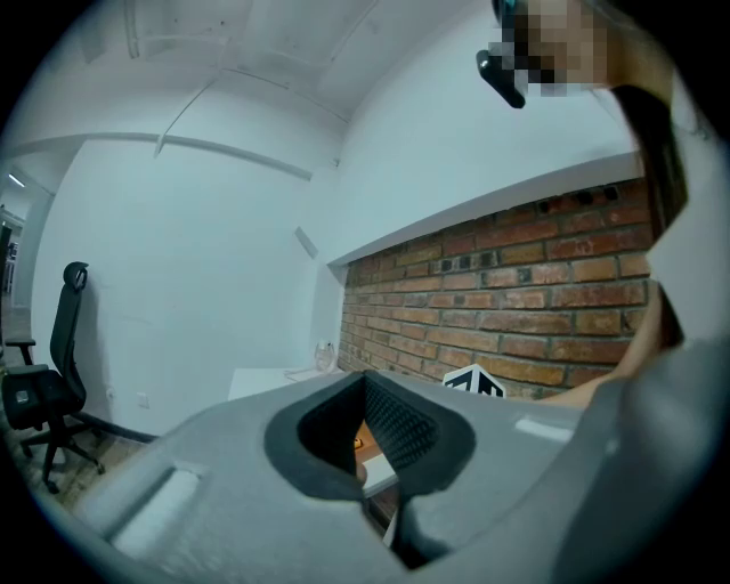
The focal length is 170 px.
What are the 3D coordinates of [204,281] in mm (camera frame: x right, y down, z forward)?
(-948, -56, 802)

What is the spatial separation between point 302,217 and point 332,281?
471mm

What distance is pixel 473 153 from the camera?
13.35 inches

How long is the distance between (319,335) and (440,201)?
965 mm

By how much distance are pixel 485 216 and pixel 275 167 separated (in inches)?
55.63

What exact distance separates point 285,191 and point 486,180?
1.273 m

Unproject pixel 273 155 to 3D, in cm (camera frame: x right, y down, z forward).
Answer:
(-68.6, -101.2, 100.3)

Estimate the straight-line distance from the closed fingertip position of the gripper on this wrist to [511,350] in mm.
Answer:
440

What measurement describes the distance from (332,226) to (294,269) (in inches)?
15.45

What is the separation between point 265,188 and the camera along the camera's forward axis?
102.1 cm

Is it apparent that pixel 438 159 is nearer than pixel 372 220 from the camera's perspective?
Yes

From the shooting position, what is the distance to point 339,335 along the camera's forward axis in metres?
1.123

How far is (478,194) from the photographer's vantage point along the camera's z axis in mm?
332

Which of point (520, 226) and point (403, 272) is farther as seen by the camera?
point (403, 272)

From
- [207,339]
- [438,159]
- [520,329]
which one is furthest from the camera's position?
[207,339]

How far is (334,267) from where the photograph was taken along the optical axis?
1151 millimetres

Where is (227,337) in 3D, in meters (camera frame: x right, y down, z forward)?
(-0.825, 0.280, 0.856)

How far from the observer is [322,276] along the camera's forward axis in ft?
3.595

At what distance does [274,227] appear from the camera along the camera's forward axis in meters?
1.058

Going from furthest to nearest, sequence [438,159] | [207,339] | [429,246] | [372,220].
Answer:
[207,339]
[372,220]
[429,246]
[438,159]

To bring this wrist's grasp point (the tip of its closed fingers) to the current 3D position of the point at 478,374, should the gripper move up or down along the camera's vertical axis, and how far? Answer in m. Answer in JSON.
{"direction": "down", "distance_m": 0.049}

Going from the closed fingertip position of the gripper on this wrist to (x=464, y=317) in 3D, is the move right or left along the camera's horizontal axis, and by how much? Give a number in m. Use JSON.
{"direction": "right", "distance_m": 0.290}

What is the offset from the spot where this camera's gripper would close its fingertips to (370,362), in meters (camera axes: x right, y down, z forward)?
(0.017, 0.298, 0.695)

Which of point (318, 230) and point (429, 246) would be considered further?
point (318, 230)

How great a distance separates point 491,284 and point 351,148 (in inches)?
55.74

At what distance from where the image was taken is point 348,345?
1.008 metres

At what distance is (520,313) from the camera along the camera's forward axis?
34.1cm
